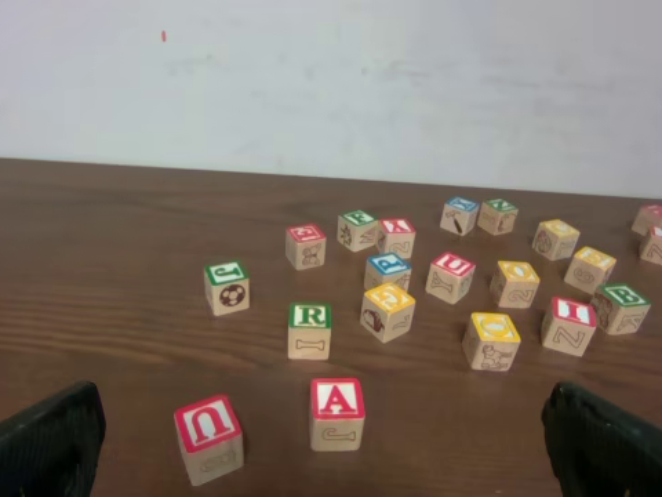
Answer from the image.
Question: How far back from the lens is the spot at pixel x=654, y=162? Use m. No need to be exact. Number only.
Answer: 0.61

Question: Guess how far the spot at pixel x=293, y=137 is from the lens. Use m. No need to be exact. Number only.
Answer: 0.59

Question: What's the length of the vector from the spot at pixel x=470, y=193 to the spot at pixel x=654, y=162? Use m. No need to be exact. Number only.
Answer: 0.26

